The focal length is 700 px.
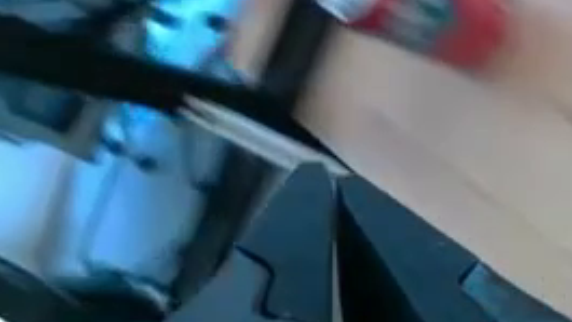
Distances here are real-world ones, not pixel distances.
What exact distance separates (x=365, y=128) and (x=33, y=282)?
36.1 cm

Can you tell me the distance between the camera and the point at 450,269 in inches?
2.92

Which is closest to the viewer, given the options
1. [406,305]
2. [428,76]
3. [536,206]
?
[406,305]

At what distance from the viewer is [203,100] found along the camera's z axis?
605 mm

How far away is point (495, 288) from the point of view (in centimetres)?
7.0

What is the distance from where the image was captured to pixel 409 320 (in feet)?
0.23

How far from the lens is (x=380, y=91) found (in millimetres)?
566

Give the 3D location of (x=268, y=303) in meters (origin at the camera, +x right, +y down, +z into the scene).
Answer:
(-0.002, 0.013, 0.066)

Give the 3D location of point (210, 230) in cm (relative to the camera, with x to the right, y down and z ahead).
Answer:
(-7.8, 6.9, 73.4)

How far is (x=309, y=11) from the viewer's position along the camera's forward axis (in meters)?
0.65

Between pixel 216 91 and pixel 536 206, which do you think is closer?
pixel 536 206

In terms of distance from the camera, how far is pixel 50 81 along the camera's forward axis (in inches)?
21.59

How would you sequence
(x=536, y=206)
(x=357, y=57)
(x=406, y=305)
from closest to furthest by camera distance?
(x=406, y=305) < (x=536, y=206) < (x=357, y=57)

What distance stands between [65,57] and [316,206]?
0.49m

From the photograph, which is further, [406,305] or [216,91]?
[216,91]

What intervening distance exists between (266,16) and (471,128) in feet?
0.99

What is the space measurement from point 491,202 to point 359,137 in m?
0.14

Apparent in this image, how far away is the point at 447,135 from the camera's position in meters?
0.50

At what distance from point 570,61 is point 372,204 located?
380 mm

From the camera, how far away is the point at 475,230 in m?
0.47

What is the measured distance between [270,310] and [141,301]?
683 mm

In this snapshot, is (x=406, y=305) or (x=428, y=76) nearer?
(x=406, y=305)

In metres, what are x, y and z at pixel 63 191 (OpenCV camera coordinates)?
(-1.127, 0.146, 3.581)
